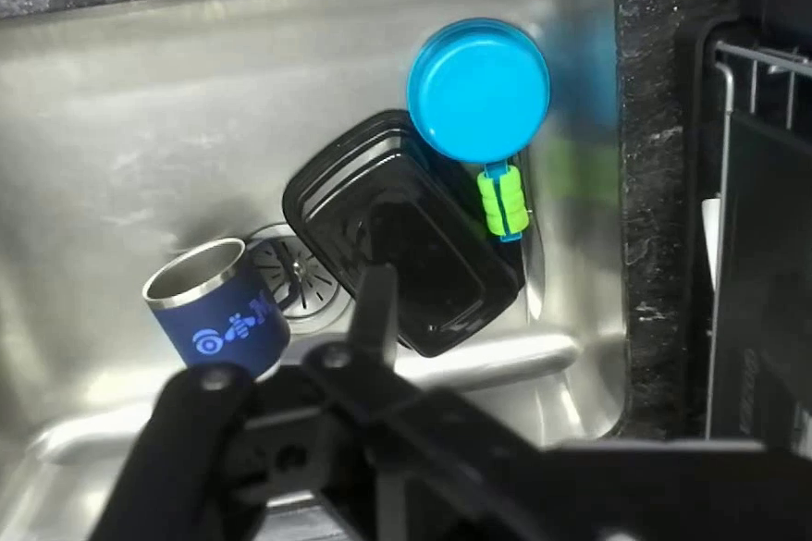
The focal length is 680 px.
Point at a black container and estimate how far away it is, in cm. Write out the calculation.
Position in the image: (421, 245)
Opposite edges: (330, 143), (466, 339)
Span in pixels = √((466 − 330)² + (339 − 143)²) = 239 px
Physical span ≈ 21.6 cm
Depth = focal length × physical span ÷ span in pixels = 680 × 21.6 ÷ 239 = 61.5 cm
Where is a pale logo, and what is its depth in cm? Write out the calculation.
Position in the image: (239, 328)
Opposite edges: (196, 349), (262, 311)
Span in pixels = √((262 − 196)² + (349 − 311)²) = 76 px
Physical span ≈ 5.8 cm
Depth = focal length × physical span ÷ span in pixels = 680 × 5.8 ÷ 76 = 51.9 cm
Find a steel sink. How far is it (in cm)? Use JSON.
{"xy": [52, 107], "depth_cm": 51.4}
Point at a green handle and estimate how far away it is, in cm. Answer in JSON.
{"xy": [504, 202], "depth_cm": 57.8}
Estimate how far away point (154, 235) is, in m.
0.568
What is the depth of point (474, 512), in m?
0.080
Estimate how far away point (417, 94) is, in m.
0.516
